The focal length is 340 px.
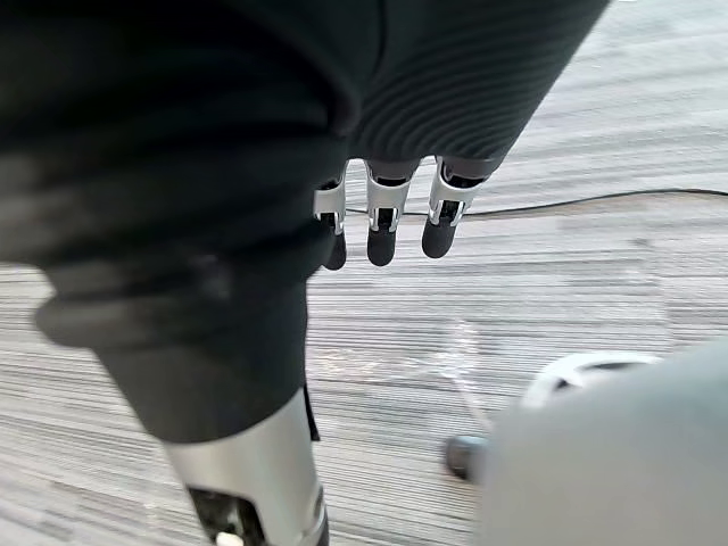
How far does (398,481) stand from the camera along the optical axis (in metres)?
0.471

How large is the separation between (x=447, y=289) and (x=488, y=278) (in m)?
0.062

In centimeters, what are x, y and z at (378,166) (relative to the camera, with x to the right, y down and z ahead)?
(0.8, -4.5, 12.7)

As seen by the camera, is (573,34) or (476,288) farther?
(476,288)

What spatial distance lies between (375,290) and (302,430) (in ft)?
1.640

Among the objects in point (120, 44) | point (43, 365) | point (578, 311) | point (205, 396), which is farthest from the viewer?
point (43, 365)

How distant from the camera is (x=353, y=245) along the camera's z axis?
60.6 centimetres

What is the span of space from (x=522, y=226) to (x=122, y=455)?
0.774 meters

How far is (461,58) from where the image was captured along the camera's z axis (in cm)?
6.3

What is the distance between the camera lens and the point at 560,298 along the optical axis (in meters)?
0.481

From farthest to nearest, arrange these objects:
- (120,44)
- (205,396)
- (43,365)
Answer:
(43,365) → (205,396) → (120,44)

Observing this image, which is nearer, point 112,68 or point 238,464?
point 112,68

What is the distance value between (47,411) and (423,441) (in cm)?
75.0

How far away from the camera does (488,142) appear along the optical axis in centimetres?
9.6

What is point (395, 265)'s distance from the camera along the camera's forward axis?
0.572m

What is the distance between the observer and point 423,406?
49.1cm

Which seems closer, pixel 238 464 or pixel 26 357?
pixel 238 464

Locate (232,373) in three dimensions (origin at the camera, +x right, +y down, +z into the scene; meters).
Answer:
(-0.021, 0.015, 0.058)

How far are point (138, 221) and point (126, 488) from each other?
73.2 centimetres

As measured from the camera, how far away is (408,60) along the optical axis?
63 mm

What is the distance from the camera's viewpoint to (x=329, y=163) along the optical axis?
6.3 cm

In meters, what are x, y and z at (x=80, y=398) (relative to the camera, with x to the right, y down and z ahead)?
(-0.541, 0.218, 0.671)

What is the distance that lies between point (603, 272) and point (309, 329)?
44.1 cm
